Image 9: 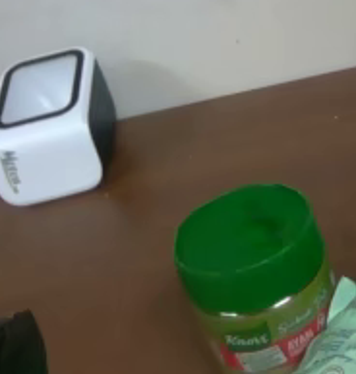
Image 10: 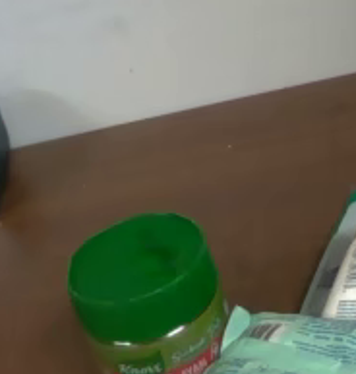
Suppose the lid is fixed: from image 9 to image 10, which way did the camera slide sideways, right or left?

right

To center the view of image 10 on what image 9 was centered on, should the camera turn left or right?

left

